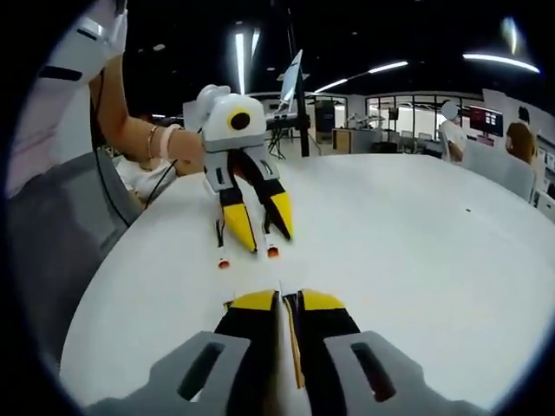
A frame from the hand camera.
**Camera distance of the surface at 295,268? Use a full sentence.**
Seen from the camera, the surface at 295,268 lies at a depth of 156 millimeters.

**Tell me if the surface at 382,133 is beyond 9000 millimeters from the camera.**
no

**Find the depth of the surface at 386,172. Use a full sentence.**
From the look of it, the surface at 386,172 is 420 millimeters from the camera.

